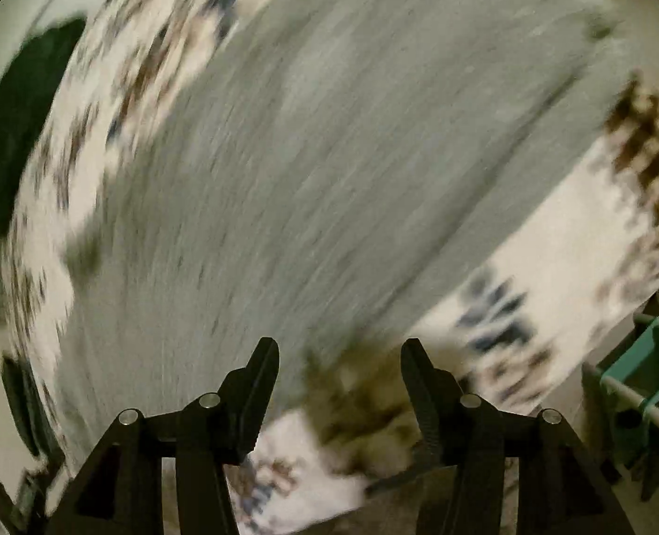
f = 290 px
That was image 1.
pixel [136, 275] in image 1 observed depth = 7.8 inches
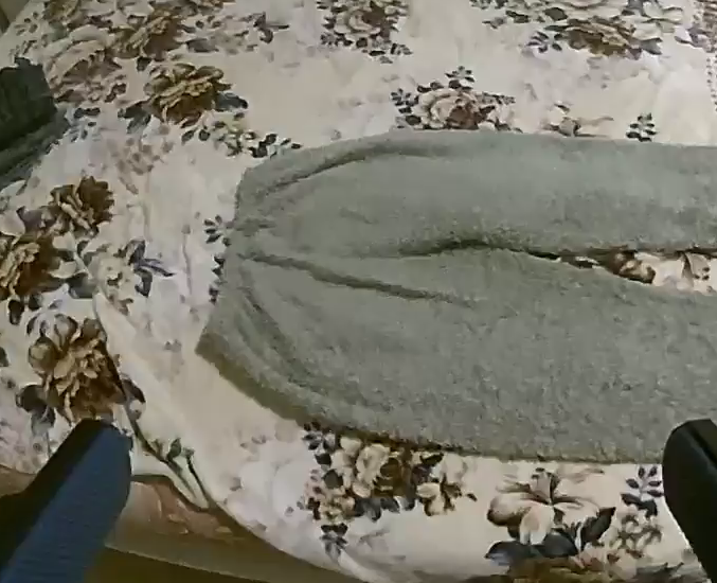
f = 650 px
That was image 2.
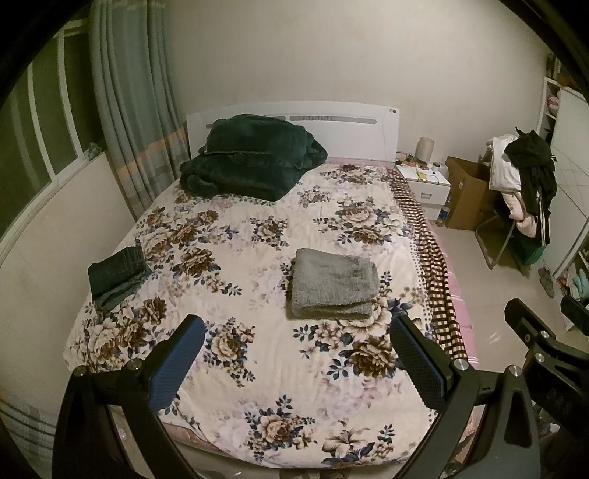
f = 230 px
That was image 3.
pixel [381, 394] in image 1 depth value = 6.9 inches
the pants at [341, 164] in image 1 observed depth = 6.1 inches
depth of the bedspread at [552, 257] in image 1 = 5.6 inches
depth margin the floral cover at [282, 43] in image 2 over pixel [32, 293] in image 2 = 9.9 inches
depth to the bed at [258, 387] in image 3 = 22.9 inches
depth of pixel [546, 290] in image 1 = 5.7 inches
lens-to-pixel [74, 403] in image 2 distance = 33.5 inches
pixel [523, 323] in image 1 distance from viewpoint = 5.8 inches
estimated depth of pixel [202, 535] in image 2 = 30.3 inches
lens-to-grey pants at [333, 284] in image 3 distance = 29.3 inches
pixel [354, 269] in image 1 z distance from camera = 6.3 inches
